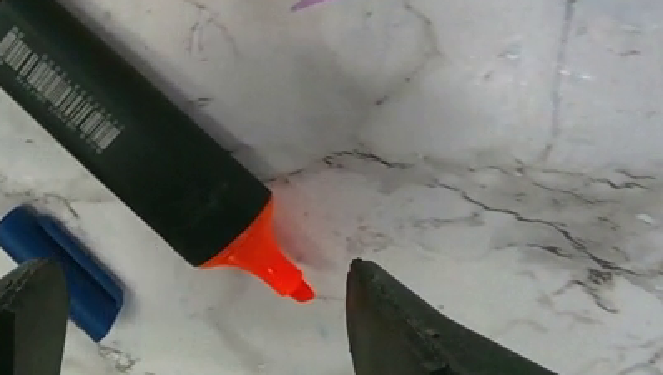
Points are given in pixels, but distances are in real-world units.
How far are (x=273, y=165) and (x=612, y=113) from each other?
0.07 metres

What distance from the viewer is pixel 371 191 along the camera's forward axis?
0.17 m

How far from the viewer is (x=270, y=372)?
205 mm

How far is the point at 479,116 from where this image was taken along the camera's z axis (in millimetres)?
165

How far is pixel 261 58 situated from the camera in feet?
0.52

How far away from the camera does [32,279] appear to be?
120 mm

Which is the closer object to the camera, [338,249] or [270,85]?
[270,85]

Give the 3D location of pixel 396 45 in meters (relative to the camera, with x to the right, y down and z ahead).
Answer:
(0.013, -0.030, 0.157)

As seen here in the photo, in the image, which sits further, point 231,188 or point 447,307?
point 447,307

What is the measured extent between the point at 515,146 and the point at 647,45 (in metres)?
0.03

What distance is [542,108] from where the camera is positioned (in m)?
0.16

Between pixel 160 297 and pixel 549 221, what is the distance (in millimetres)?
101

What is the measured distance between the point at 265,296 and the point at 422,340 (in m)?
0.10

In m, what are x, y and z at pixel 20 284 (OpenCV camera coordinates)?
(-0.053, 0.017, 0.117)

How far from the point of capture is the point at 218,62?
0.527 feet

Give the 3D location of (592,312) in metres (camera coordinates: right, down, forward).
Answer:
(0.064, 0.031, 0.190)

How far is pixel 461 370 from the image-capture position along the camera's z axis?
3.50 inches

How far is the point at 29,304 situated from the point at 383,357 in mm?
59

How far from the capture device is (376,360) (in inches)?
4.67

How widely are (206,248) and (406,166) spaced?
5.0 centimetres

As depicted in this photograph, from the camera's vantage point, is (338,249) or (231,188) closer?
(231,188)
